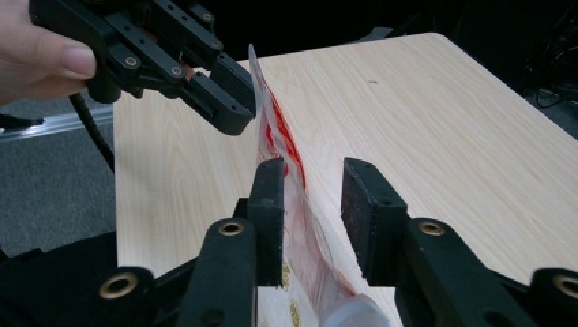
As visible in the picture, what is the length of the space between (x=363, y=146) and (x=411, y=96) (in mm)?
140

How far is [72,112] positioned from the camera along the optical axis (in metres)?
1.21

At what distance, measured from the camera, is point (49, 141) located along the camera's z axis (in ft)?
3.71

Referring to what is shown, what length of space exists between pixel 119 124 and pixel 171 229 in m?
0.17

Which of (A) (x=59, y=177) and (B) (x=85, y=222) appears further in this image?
(A) (x=59, y=177)

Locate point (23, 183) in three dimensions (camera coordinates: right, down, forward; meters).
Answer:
(-0.916, 0.070, 1.017)

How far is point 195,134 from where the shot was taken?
378 mm

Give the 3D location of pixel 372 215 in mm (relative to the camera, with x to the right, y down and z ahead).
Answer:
(22, 13, 76)

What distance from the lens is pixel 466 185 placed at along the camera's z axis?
35.5 cm

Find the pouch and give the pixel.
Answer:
(293, 198)

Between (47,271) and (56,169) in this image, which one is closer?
(47,271)

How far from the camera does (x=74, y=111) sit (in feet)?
3.99

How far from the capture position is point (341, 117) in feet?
1.36

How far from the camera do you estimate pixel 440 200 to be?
340mm

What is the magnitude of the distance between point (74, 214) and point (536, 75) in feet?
6.64

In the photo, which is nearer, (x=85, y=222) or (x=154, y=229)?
(x=154, y=229)

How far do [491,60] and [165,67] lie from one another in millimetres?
1573

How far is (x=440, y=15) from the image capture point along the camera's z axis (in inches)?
50.58
